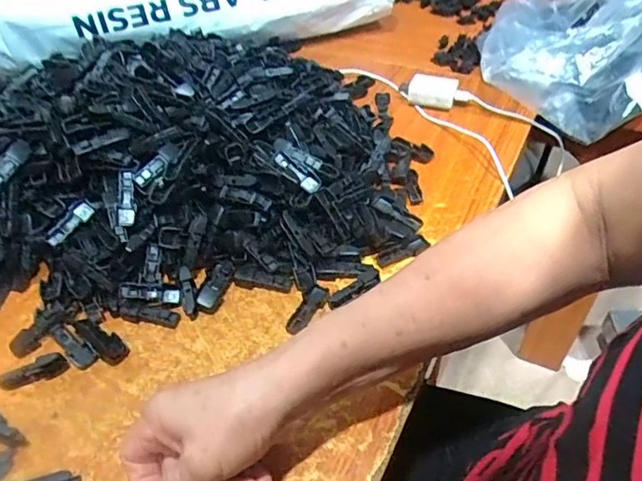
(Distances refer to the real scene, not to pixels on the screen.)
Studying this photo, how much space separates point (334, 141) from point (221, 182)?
130 millimetres

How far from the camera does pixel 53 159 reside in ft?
1.551

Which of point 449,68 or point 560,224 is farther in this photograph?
point 449,68

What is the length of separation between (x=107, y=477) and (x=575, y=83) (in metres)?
0.564

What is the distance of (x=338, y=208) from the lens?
477 mm

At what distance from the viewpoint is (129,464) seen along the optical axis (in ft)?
1.055

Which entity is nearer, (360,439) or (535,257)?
(535,257)

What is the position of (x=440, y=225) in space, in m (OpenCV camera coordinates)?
(0.113, -0.014, 0.500)

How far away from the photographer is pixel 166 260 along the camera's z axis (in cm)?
46.4

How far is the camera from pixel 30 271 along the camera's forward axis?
471 millimetres

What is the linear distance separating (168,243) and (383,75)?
39.7 centimetres

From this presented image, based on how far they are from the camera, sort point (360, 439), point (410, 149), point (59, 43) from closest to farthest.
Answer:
point (360, 439) < point (410, 149) < point (59, 43)

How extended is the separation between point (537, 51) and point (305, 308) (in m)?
0.376

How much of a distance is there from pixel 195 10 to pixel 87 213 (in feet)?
1.196

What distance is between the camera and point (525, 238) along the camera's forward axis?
321 millimetres

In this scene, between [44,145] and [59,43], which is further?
[59,43]

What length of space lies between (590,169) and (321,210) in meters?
0.223

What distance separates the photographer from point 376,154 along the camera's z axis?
20.65 inches

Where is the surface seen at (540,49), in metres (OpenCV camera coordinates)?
(0.232, -0.203, 0.566)

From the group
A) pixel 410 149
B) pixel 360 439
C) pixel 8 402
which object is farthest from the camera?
pixel 410 149

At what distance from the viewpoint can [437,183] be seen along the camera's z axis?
0.541 m

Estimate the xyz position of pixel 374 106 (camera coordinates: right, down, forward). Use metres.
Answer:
(0.066, -0.163, 0.644)

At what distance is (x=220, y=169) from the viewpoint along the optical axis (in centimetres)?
48.2
